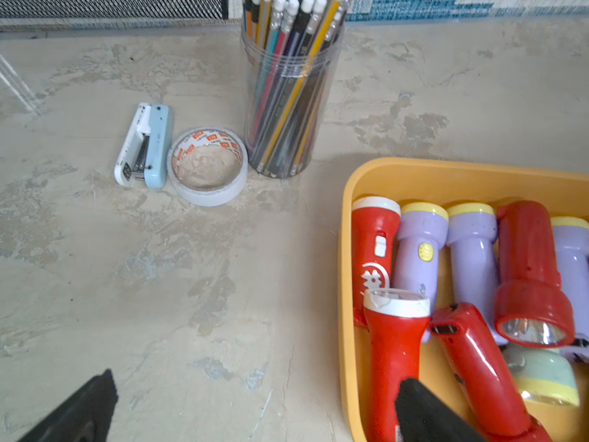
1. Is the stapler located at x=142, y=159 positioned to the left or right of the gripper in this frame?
left
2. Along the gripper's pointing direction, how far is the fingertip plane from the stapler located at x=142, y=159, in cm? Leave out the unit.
27
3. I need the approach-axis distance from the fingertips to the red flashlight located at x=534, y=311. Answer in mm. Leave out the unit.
109
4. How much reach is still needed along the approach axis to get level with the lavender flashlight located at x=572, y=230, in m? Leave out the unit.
0.19
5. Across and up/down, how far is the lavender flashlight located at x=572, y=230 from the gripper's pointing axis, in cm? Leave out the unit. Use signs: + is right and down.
30, 4
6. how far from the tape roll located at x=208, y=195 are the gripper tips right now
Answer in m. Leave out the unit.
0.24
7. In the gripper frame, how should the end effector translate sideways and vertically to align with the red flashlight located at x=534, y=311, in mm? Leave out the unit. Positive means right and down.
209, 65
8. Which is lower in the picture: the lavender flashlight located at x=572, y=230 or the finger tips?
the finger tips
